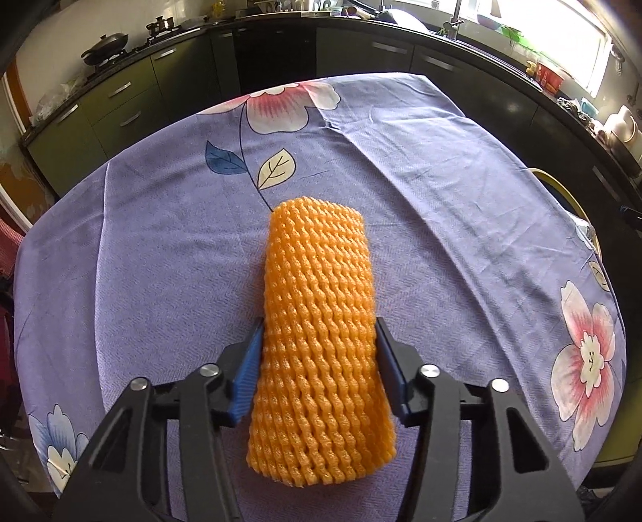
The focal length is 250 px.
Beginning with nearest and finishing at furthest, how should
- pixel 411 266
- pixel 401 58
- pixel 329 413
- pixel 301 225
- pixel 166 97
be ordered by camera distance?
1. pixel 329 413
2. pixel 301 225
3. pixel 411 266
4. pixel 401 58
5. pixel 166 97

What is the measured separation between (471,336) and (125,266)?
0.24 m

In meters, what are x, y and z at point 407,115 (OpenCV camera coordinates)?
(0.107, -0.178, 0.247)

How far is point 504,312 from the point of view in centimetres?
13.0

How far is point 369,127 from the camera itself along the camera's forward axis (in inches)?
8.85

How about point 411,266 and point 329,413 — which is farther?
point 411,266

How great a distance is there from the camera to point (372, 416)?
0.267 ft

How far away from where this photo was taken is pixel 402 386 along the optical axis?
0.07 m

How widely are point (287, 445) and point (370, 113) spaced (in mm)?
299

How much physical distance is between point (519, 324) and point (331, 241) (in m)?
0.14

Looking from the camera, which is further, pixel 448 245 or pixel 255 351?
pixel 448 245

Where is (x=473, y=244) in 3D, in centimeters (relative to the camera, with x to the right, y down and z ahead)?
(11.4, -1.4, 15.6)

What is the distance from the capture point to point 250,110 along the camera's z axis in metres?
0.21

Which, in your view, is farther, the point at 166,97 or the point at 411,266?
the point at 166,97

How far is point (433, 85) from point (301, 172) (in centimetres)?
30.1

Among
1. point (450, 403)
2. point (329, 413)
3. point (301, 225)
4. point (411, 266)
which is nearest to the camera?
point (450, 403)

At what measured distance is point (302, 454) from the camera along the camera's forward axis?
69 mm

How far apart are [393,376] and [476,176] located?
21.8 centimetres

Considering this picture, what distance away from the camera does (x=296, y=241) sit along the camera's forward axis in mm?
119

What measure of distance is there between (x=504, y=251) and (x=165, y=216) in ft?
0.87

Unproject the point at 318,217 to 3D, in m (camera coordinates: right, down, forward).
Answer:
(0.000, -0.024, 0.129)

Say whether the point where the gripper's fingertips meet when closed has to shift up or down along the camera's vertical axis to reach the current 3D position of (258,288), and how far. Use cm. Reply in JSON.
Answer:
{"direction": "up", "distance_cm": 2.0}

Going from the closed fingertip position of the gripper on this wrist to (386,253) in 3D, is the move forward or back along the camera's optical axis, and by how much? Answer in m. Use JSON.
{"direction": "forward", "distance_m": 0.020}

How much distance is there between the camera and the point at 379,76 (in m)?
0.27

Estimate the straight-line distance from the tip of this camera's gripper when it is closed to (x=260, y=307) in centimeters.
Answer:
3.4

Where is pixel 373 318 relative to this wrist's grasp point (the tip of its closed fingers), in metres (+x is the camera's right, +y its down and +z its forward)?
(0.025, -0.010, -0.022)

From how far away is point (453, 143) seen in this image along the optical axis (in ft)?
0.74
